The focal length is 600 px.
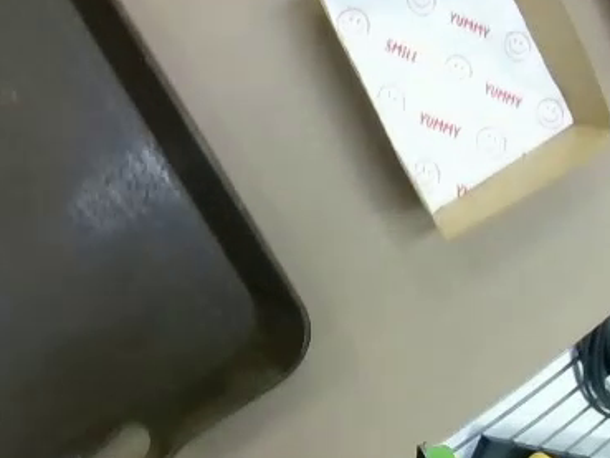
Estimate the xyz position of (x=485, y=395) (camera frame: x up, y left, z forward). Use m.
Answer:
(-0.101, -0.113, 0.350)

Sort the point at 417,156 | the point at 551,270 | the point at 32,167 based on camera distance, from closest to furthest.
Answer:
the point at 32,167 < the point at 417,156 < the point at 551,270

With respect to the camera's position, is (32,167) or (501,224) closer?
(32,167)

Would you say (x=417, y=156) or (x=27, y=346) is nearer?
(x=27, y=346)

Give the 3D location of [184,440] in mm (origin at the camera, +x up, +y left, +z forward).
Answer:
(-104, 59, 278)

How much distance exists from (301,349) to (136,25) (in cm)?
18.1

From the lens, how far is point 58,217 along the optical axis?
27.6 centimetres

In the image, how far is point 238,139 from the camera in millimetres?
298

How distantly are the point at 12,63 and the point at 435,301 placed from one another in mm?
259

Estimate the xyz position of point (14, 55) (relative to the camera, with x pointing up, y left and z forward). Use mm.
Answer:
(88, 140, 261)

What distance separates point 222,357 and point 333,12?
18.6cm

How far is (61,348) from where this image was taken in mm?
283

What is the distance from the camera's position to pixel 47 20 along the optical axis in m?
0.263

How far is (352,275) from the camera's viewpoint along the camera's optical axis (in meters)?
0.320

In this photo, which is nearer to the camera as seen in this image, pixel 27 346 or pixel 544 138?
pixel 27 346

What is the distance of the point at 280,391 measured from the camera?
0.315 meters

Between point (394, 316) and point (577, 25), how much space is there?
219mm

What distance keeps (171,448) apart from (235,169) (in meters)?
0.143

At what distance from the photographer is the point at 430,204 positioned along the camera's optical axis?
0.322 metres

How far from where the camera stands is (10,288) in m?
0.273

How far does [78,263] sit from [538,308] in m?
0.269

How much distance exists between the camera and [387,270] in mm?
325

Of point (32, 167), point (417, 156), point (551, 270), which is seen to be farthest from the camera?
point (551, 270)
